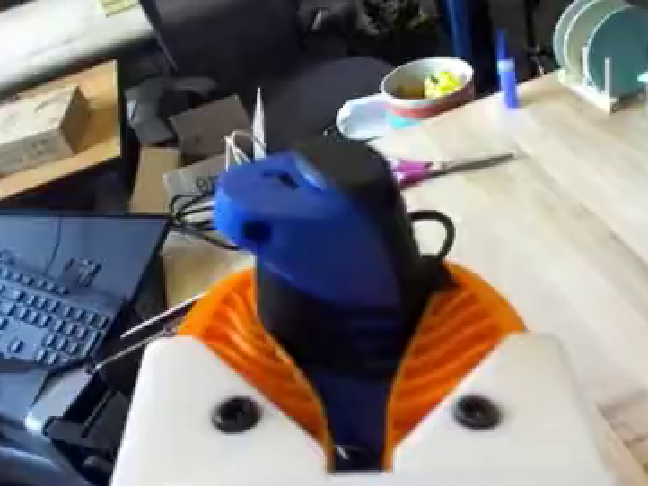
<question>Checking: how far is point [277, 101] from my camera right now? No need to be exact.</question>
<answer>~1.70 m</answer>
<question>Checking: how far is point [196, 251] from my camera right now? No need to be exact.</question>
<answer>~0.87 m</answer>
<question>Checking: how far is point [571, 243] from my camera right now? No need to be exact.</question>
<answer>~0.70 m</answer>
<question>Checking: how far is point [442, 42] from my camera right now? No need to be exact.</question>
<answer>~2.44 m</answer>
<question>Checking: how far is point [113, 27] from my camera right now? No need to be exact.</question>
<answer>~1.87 m</answer>
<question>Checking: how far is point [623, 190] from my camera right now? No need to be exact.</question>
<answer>~0.74 m</answer>
